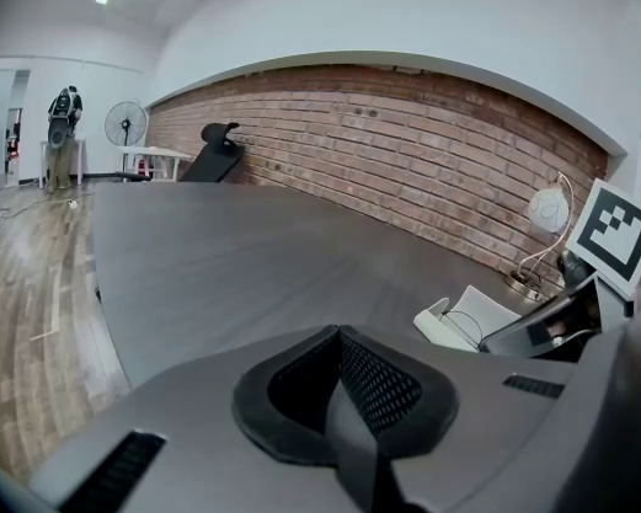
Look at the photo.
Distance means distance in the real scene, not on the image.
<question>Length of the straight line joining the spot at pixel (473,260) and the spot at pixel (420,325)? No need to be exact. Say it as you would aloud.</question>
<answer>six hundred forty-three millimetres</answer>
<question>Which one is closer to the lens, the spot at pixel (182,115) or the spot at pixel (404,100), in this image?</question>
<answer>the spot at pixel (404,100)</answer>
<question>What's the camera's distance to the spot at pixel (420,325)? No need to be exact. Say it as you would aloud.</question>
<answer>one hundred ninety-one millimetres</answer>
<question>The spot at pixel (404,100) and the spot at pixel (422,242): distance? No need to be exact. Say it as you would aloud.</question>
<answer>six hundred one millimetres</answer>
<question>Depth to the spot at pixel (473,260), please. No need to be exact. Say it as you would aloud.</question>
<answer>six hundred two millimetres</answer>
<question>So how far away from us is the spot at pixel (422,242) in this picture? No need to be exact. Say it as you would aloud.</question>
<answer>six hundred eighteen millimetres</answer>
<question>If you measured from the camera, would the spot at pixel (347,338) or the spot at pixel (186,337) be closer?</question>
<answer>the spot at pixel (347,338)</answer>
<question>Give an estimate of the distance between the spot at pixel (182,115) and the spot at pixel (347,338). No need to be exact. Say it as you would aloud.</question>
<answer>two thousand seven hundred twenty-nine millimetres</answer>
